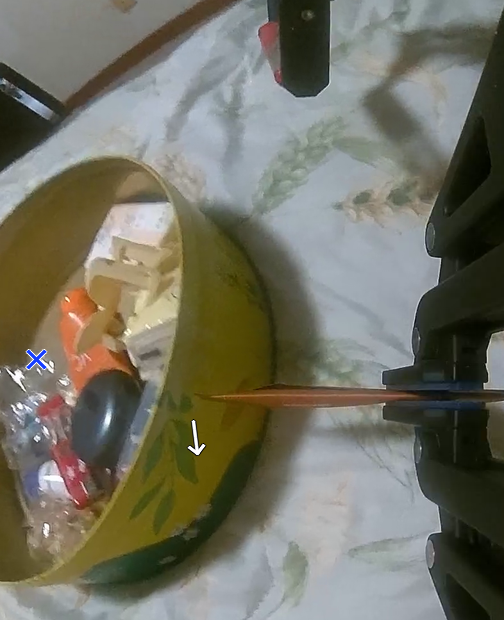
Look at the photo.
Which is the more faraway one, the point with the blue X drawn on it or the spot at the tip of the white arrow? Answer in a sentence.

The point with the blue X drawn on it is farther.

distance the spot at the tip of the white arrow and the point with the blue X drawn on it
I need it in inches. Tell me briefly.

9.3 in

